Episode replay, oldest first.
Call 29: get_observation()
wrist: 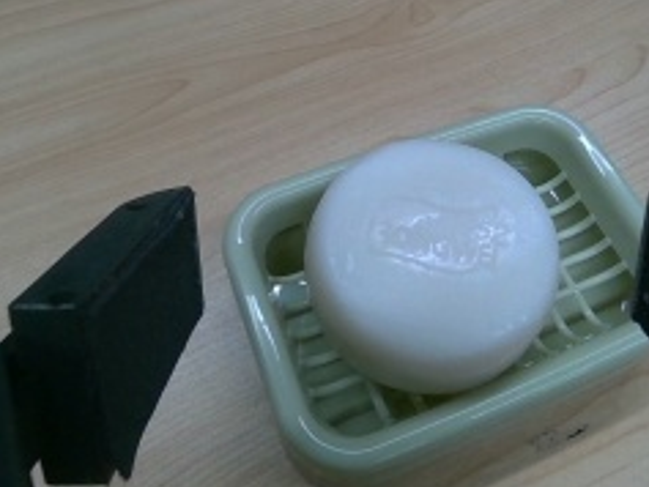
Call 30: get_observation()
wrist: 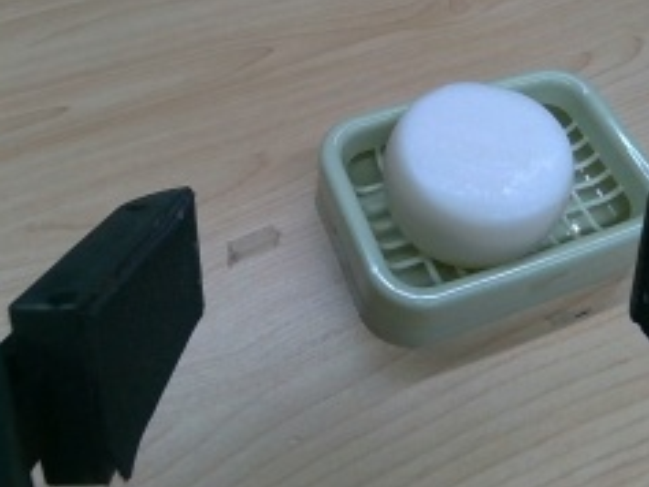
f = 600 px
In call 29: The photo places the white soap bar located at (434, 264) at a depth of 14.4 centimeters.
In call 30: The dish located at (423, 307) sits 19.4 centimeters from the camera.
